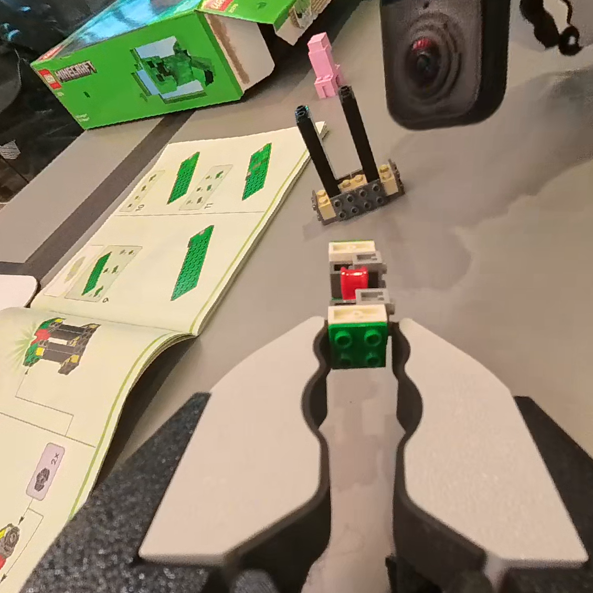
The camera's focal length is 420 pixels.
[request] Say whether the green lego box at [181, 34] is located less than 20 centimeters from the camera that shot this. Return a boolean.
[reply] False
